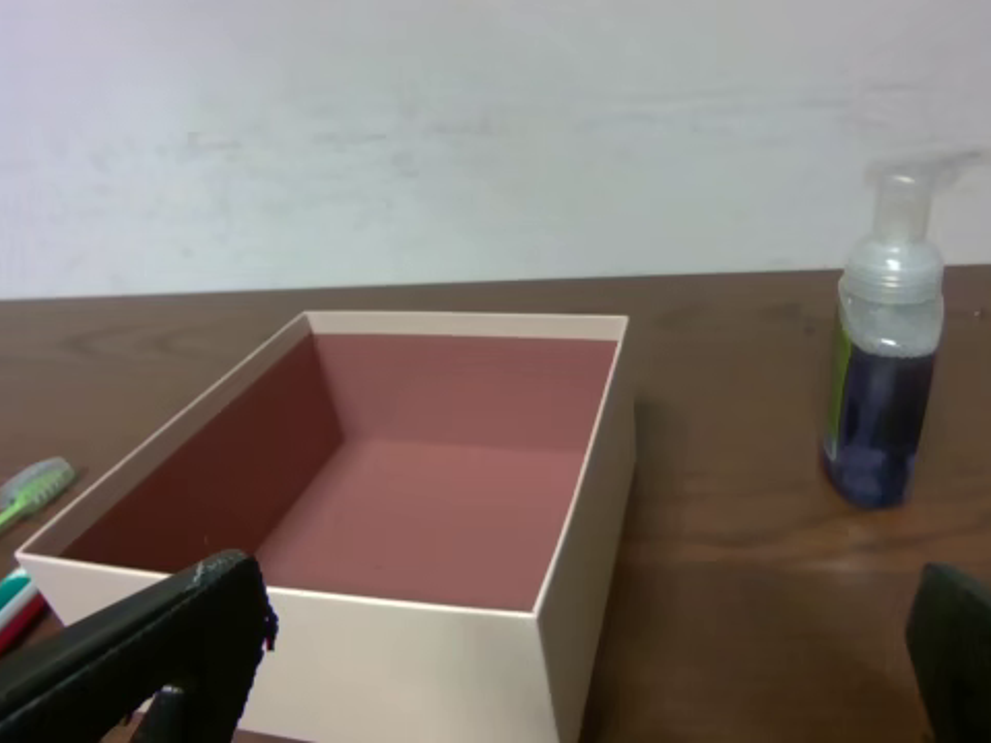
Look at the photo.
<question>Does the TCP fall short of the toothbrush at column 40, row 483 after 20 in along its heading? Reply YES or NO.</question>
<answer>NO.</answer>
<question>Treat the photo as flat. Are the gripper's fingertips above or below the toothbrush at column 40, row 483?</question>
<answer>The gripper's fingertips appear below the toothbrush at column 40, row 483 in the photo.</answer>
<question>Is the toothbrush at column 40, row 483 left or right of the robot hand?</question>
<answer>Confirmed: left.</answer>
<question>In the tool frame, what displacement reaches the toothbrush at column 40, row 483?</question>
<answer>You'd move 12.4 in left, 5.9 in down and 9.9 in forward.</answer>
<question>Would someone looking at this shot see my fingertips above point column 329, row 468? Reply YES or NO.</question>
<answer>NO.</answer>
